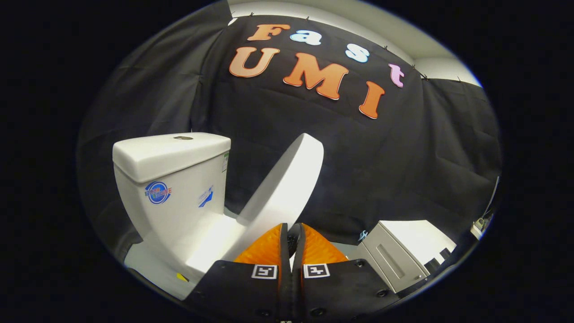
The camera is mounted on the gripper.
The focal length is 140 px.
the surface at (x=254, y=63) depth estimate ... 88 cm
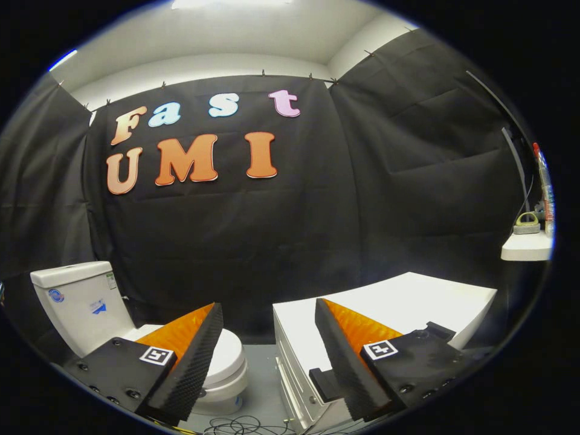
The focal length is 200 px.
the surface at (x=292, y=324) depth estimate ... 42 cm
